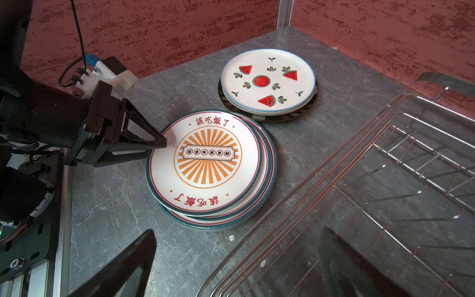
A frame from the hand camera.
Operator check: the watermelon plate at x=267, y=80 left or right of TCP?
Right

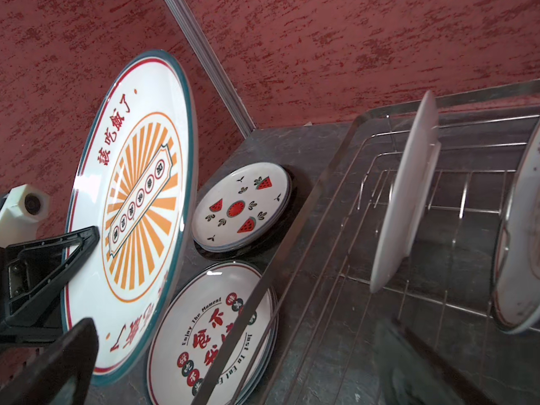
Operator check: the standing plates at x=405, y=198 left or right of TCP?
Right

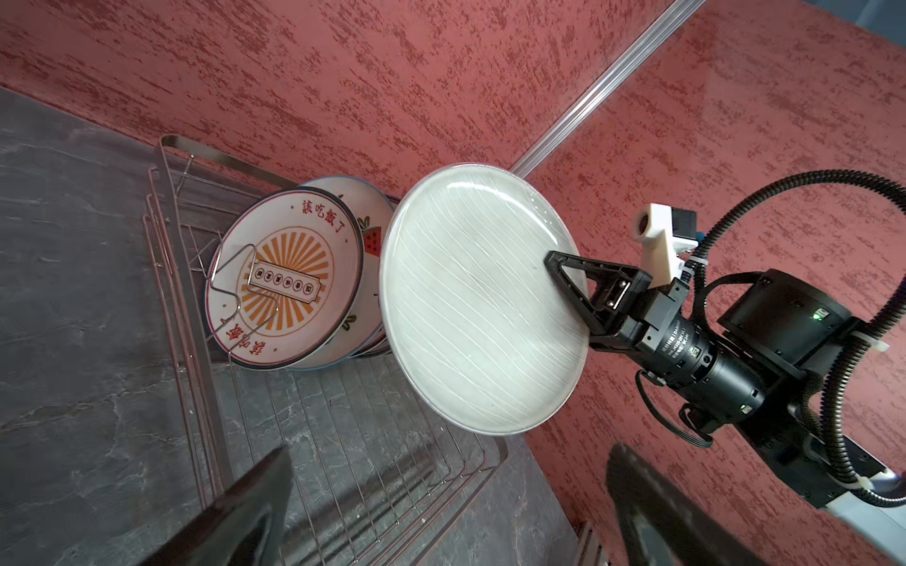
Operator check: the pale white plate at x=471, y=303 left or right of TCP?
Right

